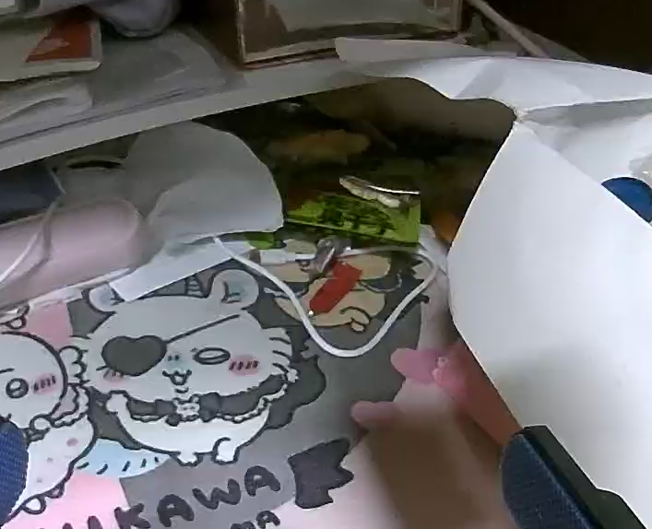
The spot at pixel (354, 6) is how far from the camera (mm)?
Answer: Roughly 325 mm.
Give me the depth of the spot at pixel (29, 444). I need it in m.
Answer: Estimated at 0.203 m.
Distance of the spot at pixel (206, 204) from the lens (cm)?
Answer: Roughly 32.4 cm from the viewpoint.
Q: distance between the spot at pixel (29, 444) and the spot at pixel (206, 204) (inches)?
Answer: Just about 6.8 in.
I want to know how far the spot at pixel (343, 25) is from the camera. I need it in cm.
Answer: The spot at pixel (343, 25) sits about 32.9 cm away.
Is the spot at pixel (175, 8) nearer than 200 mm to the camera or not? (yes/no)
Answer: no
